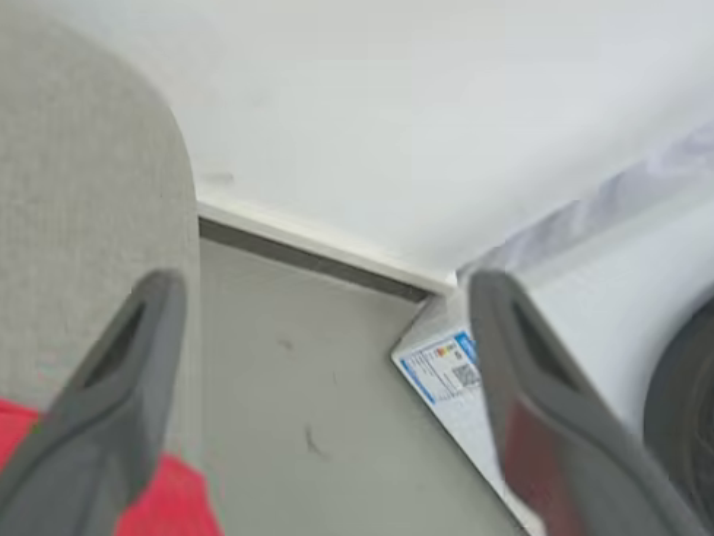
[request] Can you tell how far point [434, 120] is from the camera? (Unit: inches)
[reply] about 26.6 in
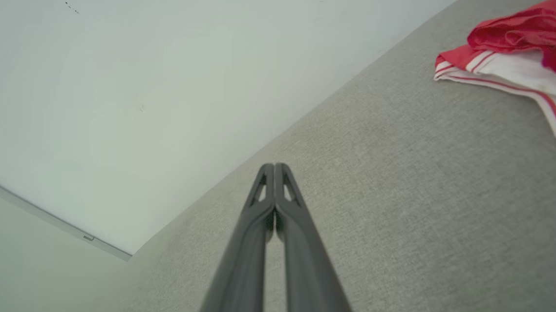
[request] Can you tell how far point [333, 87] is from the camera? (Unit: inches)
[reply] about 25.2 in
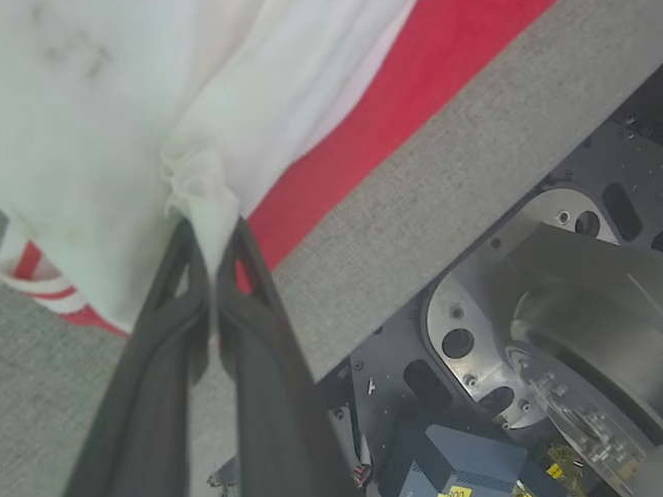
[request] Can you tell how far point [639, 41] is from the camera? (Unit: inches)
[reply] about 6.9 in
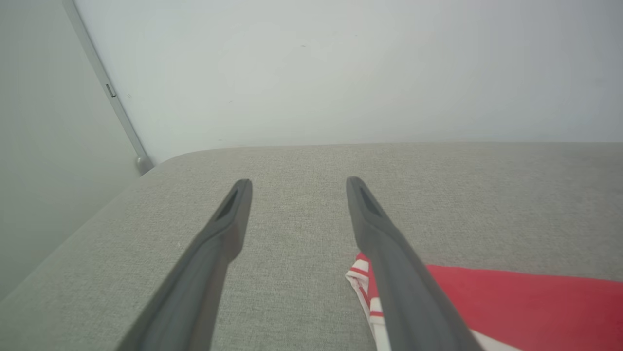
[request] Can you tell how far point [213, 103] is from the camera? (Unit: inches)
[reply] about 26.0 in
